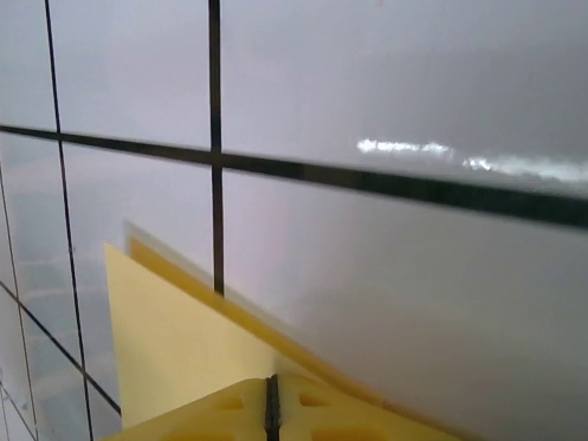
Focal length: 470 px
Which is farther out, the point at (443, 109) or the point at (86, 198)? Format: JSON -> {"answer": "point at (86, 198)"}
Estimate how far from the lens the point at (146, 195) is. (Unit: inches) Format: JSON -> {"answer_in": 5.1}
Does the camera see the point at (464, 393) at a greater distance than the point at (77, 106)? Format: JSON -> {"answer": false}
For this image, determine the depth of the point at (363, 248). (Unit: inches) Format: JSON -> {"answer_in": 3.1}
